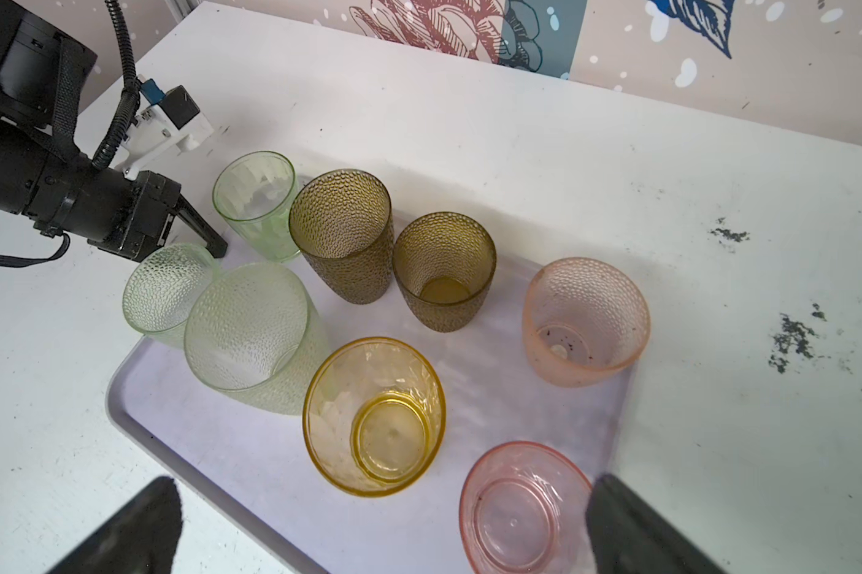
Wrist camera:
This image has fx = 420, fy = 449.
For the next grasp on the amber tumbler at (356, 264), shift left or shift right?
left
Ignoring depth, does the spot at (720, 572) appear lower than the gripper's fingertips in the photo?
yes
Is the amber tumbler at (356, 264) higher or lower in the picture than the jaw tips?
higher
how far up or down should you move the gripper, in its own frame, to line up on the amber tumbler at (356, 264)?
down by 0.051 m
